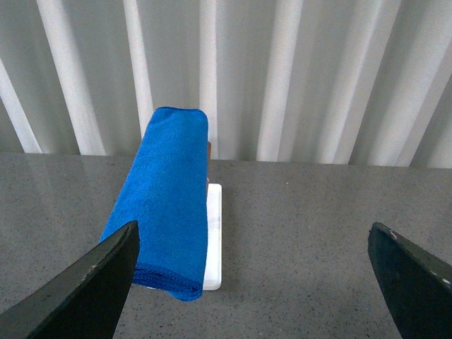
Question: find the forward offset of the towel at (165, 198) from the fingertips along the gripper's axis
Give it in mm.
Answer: approx. 179 mm

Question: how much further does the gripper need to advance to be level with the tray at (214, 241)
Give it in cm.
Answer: approx. 27.0 cm

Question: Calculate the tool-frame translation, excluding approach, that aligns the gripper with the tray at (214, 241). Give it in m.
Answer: left by 0.027 m, down by 0.260 m

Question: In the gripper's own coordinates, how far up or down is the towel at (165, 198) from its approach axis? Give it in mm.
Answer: down by 110 mm

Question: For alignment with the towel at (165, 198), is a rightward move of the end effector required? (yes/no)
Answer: no

